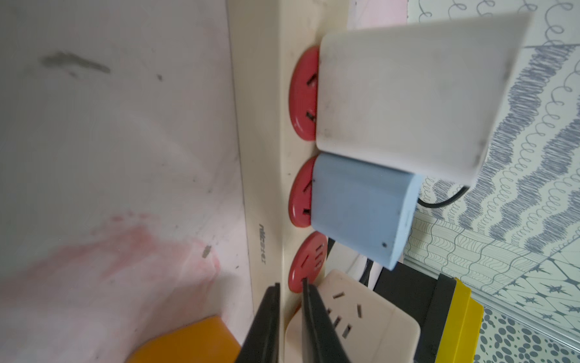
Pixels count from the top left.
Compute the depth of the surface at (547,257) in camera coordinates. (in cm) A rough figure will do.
about 44cm
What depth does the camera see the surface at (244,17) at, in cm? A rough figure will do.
about 8cm
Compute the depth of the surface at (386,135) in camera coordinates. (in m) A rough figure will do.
about 0.08m
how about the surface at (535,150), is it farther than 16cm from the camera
yep
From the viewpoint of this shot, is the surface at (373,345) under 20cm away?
yep
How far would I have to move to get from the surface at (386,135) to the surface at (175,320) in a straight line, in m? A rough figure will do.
about 0.12m
